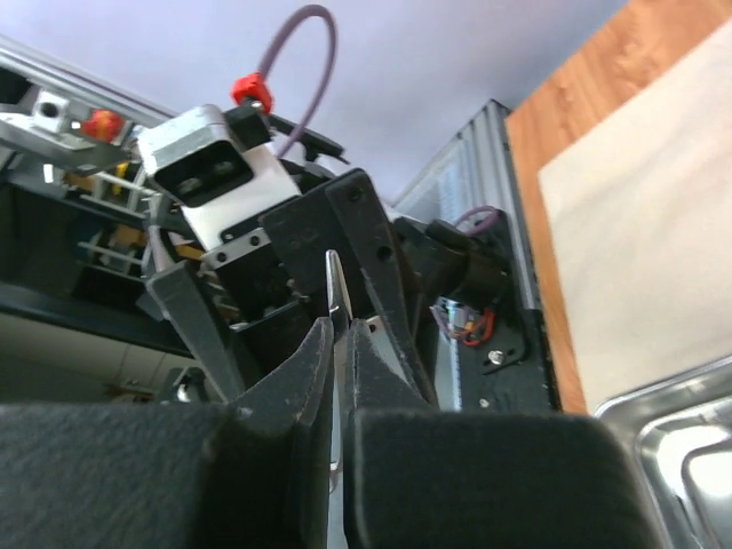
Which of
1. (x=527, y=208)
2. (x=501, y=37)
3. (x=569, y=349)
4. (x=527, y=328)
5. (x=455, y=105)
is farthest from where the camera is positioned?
(x=455, y=105)

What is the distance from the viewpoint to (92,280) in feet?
13.132

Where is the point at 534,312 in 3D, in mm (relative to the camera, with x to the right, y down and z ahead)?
(178, 43, 459)

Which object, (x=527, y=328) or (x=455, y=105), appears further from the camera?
(x=455, y=105)

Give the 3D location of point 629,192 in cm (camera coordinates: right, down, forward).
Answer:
(24.3, -7.2, 40.2)

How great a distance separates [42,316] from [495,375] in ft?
13.638

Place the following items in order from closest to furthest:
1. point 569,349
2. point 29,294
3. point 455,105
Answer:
1. point 569,349
2. point 455,105
3. point 29,294

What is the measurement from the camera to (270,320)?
0.245 metres

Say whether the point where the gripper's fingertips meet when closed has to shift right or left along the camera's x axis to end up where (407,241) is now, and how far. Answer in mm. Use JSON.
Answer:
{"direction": "right", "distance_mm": 52}

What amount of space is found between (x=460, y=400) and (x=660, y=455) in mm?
223

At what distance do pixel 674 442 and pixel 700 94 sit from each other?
0.285 meters

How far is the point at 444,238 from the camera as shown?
443 millimetres

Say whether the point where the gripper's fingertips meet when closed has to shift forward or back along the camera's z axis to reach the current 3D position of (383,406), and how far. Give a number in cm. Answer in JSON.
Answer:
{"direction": "back", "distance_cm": 7.1}

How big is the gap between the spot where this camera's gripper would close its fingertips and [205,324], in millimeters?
99

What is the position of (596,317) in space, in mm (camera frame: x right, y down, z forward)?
(208, 41, 393)

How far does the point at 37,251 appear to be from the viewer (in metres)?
3.809

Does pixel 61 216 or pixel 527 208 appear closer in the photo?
pixel 527 208

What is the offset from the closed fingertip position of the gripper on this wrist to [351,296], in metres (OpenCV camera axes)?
(0.000, -0.005, 0.100)

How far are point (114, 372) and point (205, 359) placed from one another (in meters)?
4.315

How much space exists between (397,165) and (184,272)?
24.44 inches

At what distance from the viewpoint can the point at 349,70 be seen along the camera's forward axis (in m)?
0.645

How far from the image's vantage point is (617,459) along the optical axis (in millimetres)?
32

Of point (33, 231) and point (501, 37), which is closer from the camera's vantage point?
point (501, 37)

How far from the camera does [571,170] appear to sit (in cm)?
47.5

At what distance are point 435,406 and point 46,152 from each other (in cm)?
71.2

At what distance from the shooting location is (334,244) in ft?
0.770

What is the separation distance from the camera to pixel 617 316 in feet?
1.233
